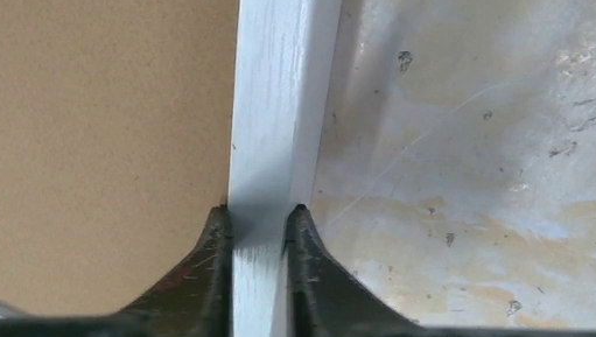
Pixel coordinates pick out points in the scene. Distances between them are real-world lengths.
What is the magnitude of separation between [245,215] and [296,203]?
0.015 m

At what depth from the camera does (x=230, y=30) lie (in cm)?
12.9

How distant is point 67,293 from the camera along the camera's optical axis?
0.204m

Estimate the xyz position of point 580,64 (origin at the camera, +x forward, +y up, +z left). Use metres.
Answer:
(0.119, 0.024, -0.066)

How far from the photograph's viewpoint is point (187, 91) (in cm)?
14.2

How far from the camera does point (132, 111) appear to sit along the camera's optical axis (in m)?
0.151

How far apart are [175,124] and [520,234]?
0.342ft

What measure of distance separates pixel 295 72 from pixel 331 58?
0.025 m

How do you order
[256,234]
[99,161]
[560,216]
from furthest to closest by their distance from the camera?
[99,161], [560,216], [256,234]

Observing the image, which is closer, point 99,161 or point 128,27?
point 128,27

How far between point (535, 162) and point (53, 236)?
168 mm

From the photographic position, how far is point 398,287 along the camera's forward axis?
0.170 metres

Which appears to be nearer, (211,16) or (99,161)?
(211,16)

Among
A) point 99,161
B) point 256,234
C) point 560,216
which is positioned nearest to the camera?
point 256,234

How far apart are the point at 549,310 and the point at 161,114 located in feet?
0.426

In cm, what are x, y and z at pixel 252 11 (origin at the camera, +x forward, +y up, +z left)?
(11.0, 3.5, 1.0)

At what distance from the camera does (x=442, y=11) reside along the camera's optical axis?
123mm

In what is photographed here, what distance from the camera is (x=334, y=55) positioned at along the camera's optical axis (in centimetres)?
13.8

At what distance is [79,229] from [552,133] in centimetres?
15.7

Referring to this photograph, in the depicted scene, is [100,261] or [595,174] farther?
[100,261]

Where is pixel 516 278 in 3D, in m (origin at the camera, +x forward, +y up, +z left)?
(0.153, -0.033, -0.065)

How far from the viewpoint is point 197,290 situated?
0.281ft

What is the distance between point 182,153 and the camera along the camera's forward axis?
152mm
